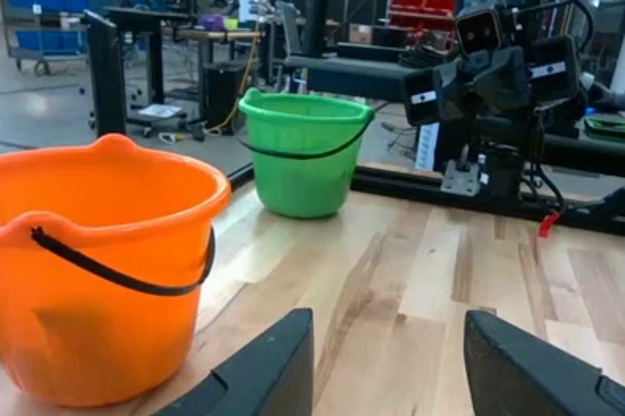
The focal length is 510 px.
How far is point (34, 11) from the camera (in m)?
5.20
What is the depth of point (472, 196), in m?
0.75
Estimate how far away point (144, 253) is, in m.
0.26
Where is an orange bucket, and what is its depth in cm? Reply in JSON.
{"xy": [106, 206], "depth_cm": 38.3}
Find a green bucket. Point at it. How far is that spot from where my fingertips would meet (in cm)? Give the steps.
Where the fingertips would meet: pixel (392, 332), depth ≈ 11.0 cm
Green bucket: pixel (306, 127), depth ≈ 56.9 cm
Forward = object depth − fingertip depth = 56.9 − 11.0 = 45.9 cm
Right of the fingertips ≈ -5.3 cm
Down from the fingertips ≈ -14.7 cm
Straight-line distance = √(forward² + right² + down²) = √(45.9² + (-5.3)² + (-14.7)²) = 48.5 cm
